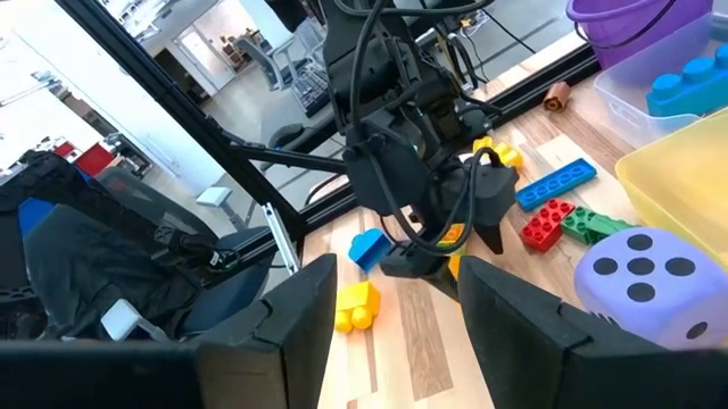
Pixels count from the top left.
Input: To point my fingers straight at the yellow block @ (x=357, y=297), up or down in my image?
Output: Down, in its own frame.
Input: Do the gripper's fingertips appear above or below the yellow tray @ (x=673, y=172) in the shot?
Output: In the shot, the gripper's fingertips are below the yellow tray @ (x=673, y=172).
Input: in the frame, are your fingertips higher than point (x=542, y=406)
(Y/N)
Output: Y.
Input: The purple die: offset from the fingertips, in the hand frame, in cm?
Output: Approximately 19.9 cm right, 9.2 cm down and 13.7 cm forward.
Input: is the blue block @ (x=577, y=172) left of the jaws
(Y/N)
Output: N
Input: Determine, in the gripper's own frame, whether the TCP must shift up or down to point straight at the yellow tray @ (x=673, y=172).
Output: In the end effector's frame, pointing straight at the yellow tray @ (x=673, y=172) requires the gripper to move down.
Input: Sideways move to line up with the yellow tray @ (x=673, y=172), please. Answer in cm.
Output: 30.8 cm right, approximately.
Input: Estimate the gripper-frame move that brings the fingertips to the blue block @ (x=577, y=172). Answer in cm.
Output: Using the gripper's own axes, the move from the fingertips to the blue block @ (x=577, y=172) is 25.8 cm right, 6.7 cm down and 35.8 cm forward.
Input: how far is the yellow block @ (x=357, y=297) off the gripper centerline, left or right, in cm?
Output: I'd say 2.2 cm left.
